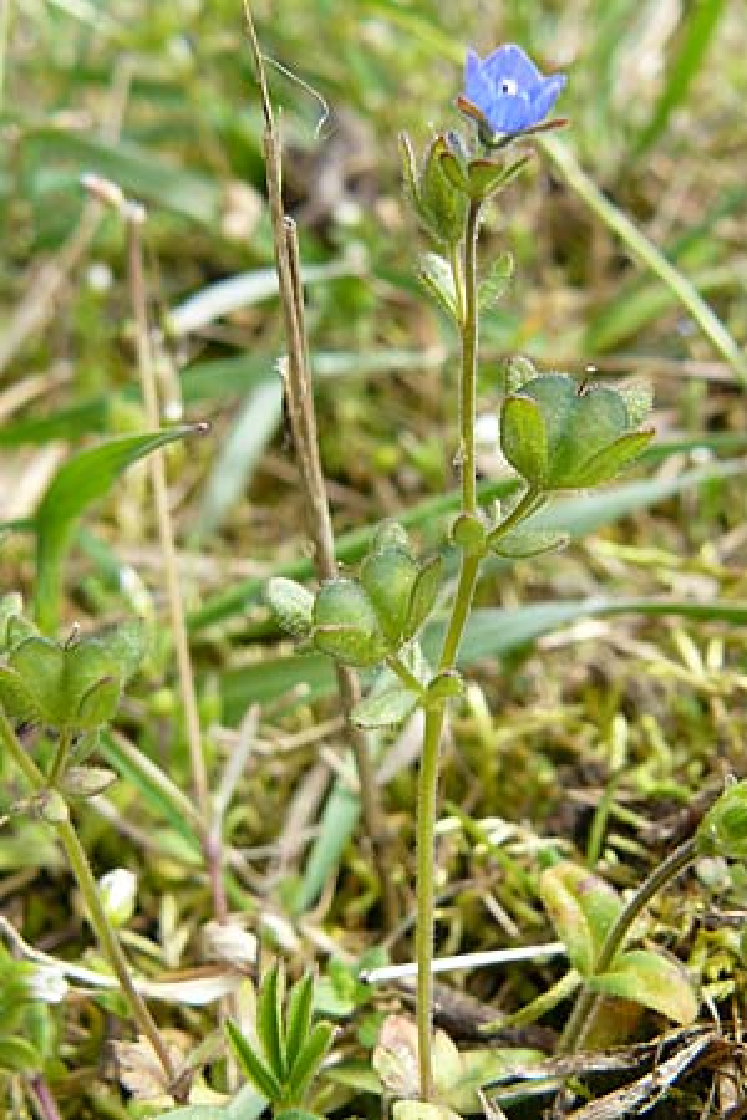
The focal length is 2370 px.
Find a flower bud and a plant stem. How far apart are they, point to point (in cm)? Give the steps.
Flower bud: pixel (436, 190), depth ≈ 14.3 cm
Plant stem: pixel (454, 628), depth ≈ 14.7 cm
Offset in the image plane ≈ 2.6 cm
Depth offset = 14.7 - 14.3 = 0.4 cm
Distance = √(offset in the image plane² + depth offset²) = √(2.6² + 0.4²) = 2.6 cm
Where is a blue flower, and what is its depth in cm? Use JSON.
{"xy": [506, 90], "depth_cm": 14.3}
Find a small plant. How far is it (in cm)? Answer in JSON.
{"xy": [529, 441], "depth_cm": 14.1}
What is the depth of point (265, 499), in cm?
24.0
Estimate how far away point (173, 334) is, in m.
0.23
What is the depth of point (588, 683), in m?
0.21
